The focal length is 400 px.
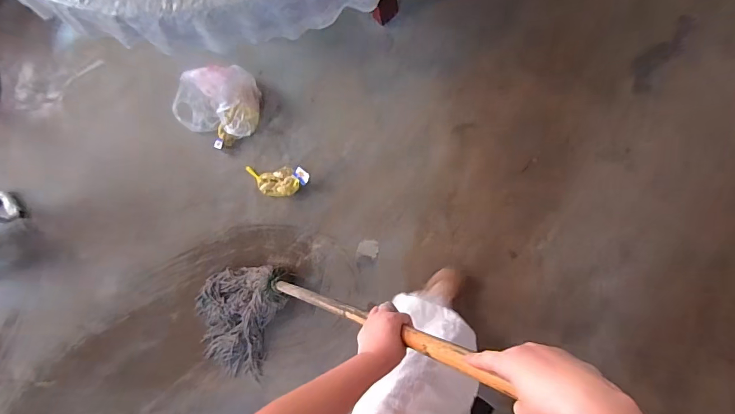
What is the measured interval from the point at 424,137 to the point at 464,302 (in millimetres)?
556

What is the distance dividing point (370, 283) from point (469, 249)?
0.346m

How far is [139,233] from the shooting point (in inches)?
56.95

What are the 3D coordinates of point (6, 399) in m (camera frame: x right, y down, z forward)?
(-1.365, 0.730, 1.446)

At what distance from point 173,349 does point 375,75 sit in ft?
4.129

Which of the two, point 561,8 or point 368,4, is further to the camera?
point 561,8

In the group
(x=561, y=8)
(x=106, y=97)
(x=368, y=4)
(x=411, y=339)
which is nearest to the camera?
(x=411, y=339)

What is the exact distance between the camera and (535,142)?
1.320 m

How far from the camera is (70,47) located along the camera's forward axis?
5.189 ft

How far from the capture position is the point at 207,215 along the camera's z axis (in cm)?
144.5

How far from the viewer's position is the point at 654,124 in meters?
1.307

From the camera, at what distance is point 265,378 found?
4.414ft

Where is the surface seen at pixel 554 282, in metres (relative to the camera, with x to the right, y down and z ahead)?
(0.582, 0.238, 1.263)

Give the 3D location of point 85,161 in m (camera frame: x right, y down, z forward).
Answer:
(-1.164, -0.188, 1.616)

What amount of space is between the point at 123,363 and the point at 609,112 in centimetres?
189.3

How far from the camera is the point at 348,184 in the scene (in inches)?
54.15

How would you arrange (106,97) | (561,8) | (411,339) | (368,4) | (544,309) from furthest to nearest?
(106,97), (561,8), (544,309), (368,4), (411,339)

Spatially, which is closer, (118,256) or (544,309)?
(544,309)

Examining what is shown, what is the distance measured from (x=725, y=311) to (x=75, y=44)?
2453 millimetres

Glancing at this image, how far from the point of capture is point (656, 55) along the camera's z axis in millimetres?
1368

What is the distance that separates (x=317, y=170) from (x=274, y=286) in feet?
1.378

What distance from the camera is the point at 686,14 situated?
133.6cm

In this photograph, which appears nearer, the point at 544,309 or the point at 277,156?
the point at 544,309
